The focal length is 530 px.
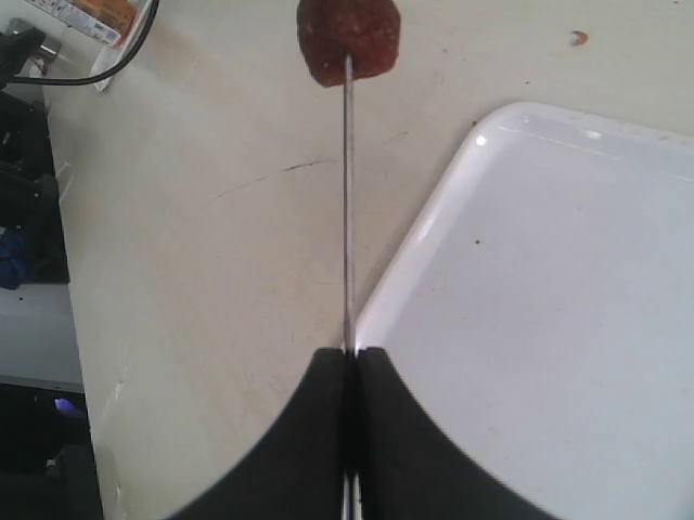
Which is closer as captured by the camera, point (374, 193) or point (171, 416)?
point (374, 193)

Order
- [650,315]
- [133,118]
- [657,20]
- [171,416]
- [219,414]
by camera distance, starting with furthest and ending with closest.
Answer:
1. [133,118]
2. [171,416]
3. [219,414]
4. [657,20]
5. [650,315]

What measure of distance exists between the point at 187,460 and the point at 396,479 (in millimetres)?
374

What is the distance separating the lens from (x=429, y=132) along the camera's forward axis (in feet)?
1.087

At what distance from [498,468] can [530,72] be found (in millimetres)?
202

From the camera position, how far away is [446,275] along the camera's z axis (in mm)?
281

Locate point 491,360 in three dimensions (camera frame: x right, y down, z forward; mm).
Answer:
(67, 56, 247)

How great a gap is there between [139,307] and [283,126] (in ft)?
0.805

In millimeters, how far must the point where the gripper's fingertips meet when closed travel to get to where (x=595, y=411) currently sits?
134

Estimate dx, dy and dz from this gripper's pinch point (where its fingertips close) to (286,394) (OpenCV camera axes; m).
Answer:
(-0.039, 0.066, 0.223)

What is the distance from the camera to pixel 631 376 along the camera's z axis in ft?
0.669

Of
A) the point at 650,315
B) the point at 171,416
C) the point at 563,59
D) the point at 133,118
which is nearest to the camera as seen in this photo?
the point at 650,315

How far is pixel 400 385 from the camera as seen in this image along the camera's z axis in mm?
98

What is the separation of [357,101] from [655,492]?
0.993 feet

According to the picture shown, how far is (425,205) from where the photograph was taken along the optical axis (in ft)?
0.990

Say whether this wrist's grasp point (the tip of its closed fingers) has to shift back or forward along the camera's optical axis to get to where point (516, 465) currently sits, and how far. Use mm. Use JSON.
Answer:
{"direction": "forward", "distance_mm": 102}

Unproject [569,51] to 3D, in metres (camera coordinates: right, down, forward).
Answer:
(0.116, -0.097, 0.278)

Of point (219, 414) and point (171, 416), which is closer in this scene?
point (219, 414)

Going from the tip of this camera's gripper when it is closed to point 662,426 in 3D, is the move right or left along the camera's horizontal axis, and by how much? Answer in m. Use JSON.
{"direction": "right", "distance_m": 0.111}

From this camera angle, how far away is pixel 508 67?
0.304 meters

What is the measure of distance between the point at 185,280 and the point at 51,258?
2.278 ft

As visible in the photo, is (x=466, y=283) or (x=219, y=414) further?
(x=219, y=414)

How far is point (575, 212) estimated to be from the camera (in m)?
0.243

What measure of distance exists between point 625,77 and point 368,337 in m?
0.182

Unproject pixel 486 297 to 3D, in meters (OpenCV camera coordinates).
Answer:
(0.069, 0.028, 0.260)

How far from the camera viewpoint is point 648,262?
0.214 m

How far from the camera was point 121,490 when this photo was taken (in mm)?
450
